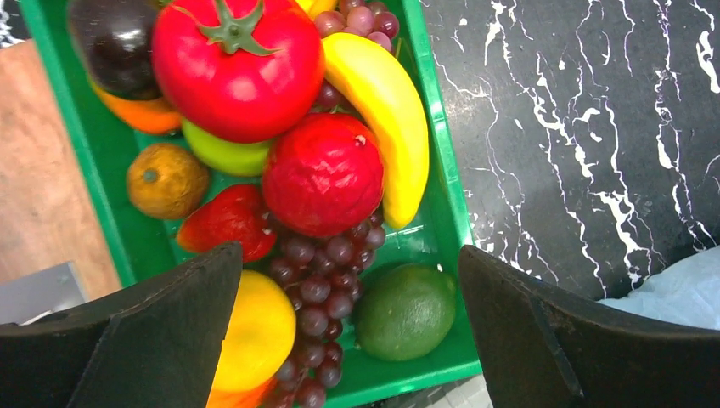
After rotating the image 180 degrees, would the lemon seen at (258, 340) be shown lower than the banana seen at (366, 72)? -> no
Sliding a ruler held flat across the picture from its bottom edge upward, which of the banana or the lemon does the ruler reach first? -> the lemon
